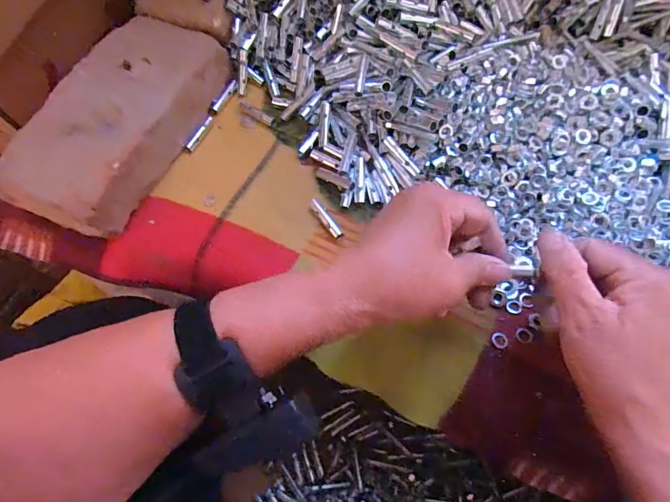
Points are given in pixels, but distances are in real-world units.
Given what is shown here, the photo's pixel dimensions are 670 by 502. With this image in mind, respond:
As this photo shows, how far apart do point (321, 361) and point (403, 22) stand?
0.35 meters

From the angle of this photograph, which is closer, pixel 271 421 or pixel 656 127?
pixel 656 127

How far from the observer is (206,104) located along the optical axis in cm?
44.2

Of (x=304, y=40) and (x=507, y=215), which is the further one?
(x=304, y=40)

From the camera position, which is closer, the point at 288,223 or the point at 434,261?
the point at 434,261

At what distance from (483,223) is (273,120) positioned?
26.5 centimetres

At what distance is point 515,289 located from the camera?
1.102ft

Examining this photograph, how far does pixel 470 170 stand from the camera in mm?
379

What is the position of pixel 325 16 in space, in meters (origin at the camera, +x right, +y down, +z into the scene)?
(-0.010, -0.247, 0.447)

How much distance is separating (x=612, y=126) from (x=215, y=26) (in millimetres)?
401

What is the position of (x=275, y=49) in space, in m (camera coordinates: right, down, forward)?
(-0.064, -0.216, 0.454)

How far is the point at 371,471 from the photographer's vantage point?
1.712 feet

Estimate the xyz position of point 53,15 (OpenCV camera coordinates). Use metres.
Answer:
(-0.280, -0.235, 0.422)

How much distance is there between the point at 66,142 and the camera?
375 mm

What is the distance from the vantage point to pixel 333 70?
0.43m

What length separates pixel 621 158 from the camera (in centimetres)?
34.6

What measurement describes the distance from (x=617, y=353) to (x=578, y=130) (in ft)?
0.70

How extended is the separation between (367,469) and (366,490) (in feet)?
0.07

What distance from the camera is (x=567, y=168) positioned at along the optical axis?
353 millimetres

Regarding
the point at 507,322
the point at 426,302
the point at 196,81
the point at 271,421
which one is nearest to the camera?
the point at 426,302

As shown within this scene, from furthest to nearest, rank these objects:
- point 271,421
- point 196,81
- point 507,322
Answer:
1. point 271,421
2. point 196,81
3. point 507,322

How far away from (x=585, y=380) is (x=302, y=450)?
1.288 feet

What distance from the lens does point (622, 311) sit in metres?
0.23
